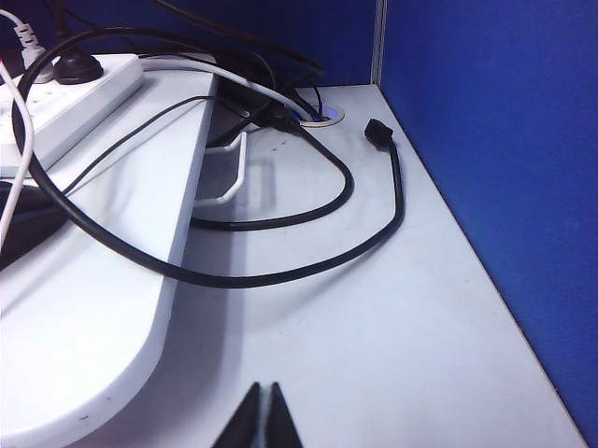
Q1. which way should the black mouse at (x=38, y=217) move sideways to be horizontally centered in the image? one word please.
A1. right

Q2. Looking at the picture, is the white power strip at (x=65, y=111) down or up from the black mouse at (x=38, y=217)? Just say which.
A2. up

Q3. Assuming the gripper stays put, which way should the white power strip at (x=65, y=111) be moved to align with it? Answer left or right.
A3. right

